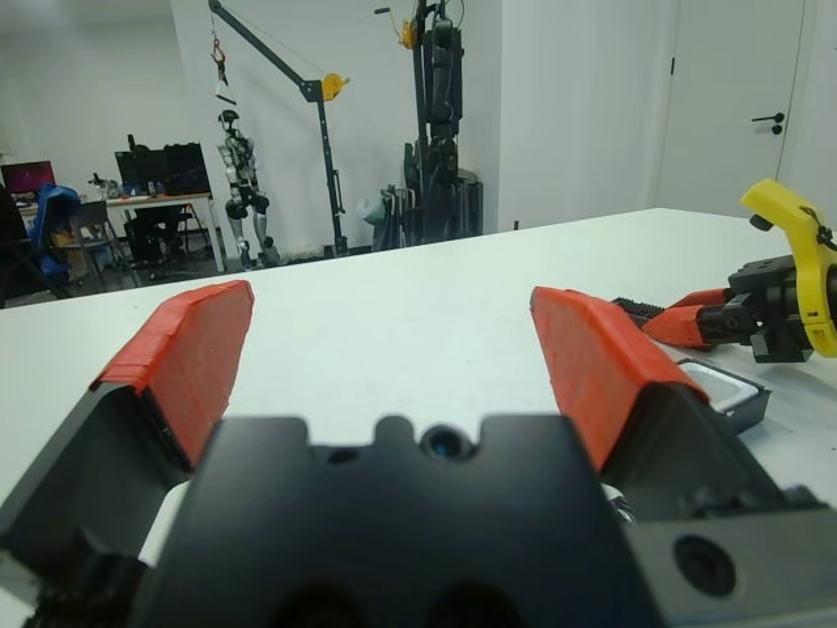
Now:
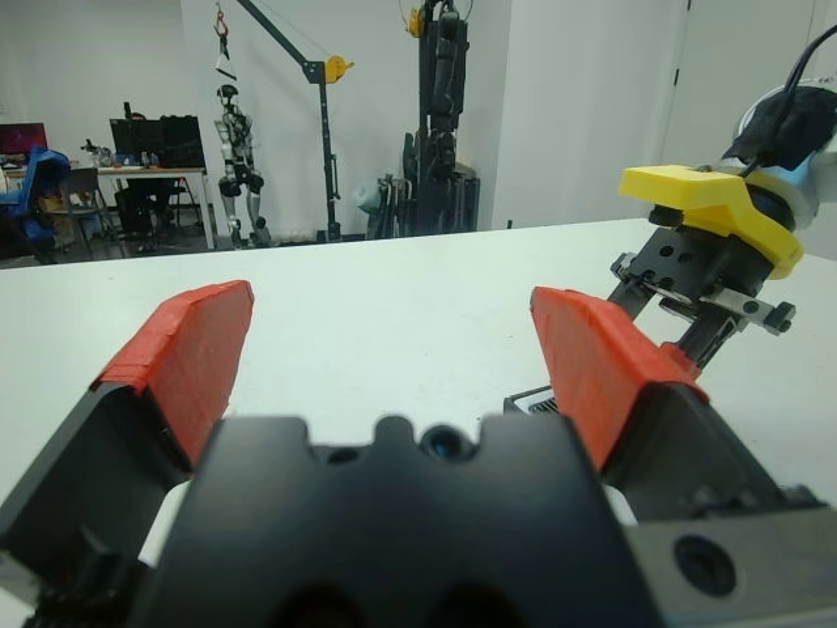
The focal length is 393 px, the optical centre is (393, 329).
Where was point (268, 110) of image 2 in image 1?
[269, 132]
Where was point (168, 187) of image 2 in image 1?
[175, 214]
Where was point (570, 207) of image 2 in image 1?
[576, 203]
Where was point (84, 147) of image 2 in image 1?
[91, 181]
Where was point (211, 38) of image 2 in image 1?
[209, 66]
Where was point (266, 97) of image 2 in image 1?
[266, 119]
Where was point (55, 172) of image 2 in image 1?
[65, 207]
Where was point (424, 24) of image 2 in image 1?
[417, 35]
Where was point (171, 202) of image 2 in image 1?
[180, 228]
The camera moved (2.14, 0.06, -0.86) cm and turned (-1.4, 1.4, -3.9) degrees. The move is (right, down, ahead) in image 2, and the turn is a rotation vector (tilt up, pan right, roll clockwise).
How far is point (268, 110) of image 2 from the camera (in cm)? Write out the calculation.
In image 1: (269, 132)
Lens distortion: small
Without the rotation = (269, 132) rotated by (1.4, -1.4, 3.9) degrees = (271, 110)
Parallax in x = 271 - 268 = 3 px, too small to triangulate
Estimated depth ~ 251.1 cm
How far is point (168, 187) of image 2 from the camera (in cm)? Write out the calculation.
In image 1: (175, 214)
Lens distortion: small
Without the rotation = (175, 214) rotated by (1.4, -1.4, 3.9) degrees = (169, 187)
Parallax in x = 169 - 168 = 1 px, too small to triangulate
Estimated depth ~ 297.8 cm
